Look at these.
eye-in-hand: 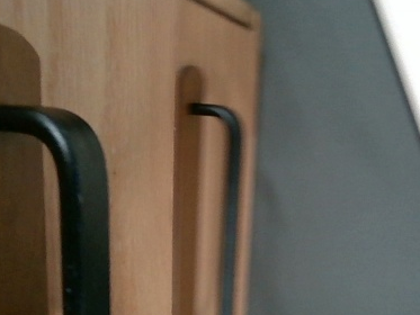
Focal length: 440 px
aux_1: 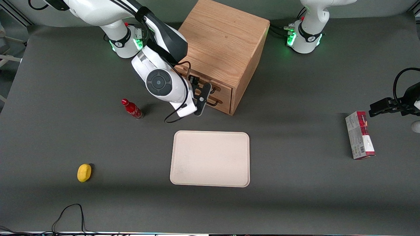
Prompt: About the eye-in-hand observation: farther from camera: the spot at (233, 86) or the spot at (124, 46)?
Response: the spot at (233, 86)

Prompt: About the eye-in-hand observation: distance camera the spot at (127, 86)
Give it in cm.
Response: approx. 19.7 cm

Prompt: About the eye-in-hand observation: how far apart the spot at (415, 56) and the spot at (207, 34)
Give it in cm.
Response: approx. 16.4 cm

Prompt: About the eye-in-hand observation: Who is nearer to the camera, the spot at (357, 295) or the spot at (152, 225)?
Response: the spot at (152, 225)

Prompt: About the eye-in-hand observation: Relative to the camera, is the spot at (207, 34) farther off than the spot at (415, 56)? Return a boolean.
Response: false

